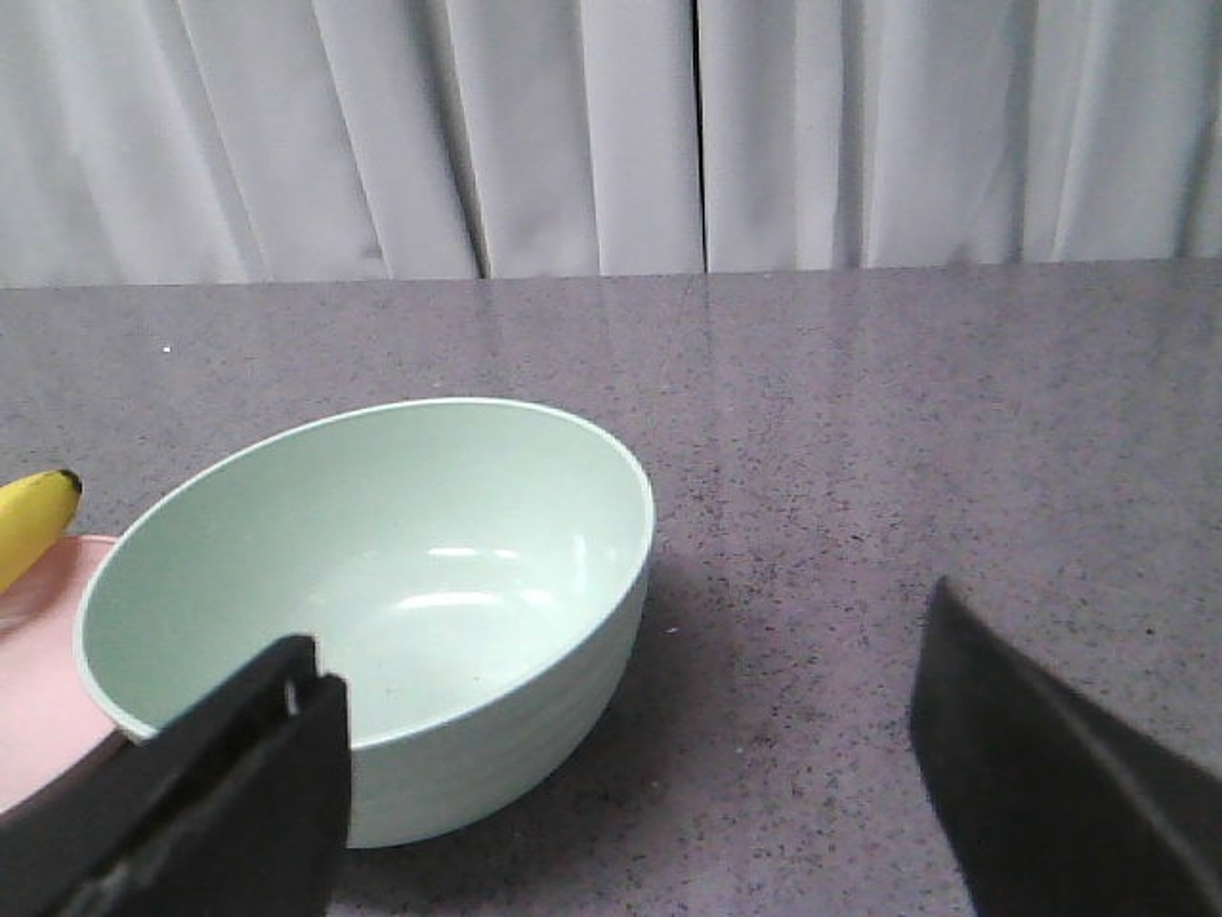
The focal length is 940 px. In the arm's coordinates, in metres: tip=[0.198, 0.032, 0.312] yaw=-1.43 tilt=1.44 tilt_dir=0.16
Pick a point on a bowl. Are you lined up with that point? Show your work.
Bowl: at (455, 543)
Going straight down, the gripper lands: below the picture
Offset right in the picture ≈ -0.094 m
Offset up in the picture ≈ 0.271 m
Picture right, in the arm's axes = (cos(yaw), sin(yaw)) = (cos(-1.43), sin(-1.43)) = (0.140, -0.990)
Picture up, in the arm's axes = (-sin(yaw), cos(yaw)) = (0.990, 0.140)
Move = offset right × picture right + offset up × picture up = -0.094 × (0.140, -0.990) + 0.271 × (0.990, 0.140) = (0.255, 0.131) m
Target = tip + move = (0.198, 0.032) + (0.255, 0.131) = (0.453, 0.163) m
Length of the move = √(0.255² + 0.131²) = 0.287 m
Lined up (within 0.02 m)? 0.287 ≥ 0.02, so no
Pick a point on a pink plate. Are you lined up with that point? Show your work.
Pink plate: at (52, 725)
Going straight down, the gripper lands: below the picture
Offset right in the picture ≈ -0.263 m
Offset up in the picture ≈ 0.207 m
Picture right, in the arm's axes = (cos(yaw), sin(yaw)) = (cos(-1.43), sin(-1.43)) = (0.140, -0.990)
Picture up, in the arm's axes = (-sin(yaw), cos(yaw)) = (0.990, 0.140)
Move = offset right × picture right + offset up × picture up = -0.263 × (0.140, -0.990) + 0.207 × (0.990, 0.140) = (0.168, 0.289) m
Target = tip + move = (0.198, 0.032) + (0.168, 0.289) = (0.366, 0.321) m
Length of the move = √(0.168² + 0.289²) = 0.334 m
Lined up (within 0.02 m)? 0.334 ≥ 0.02, so no
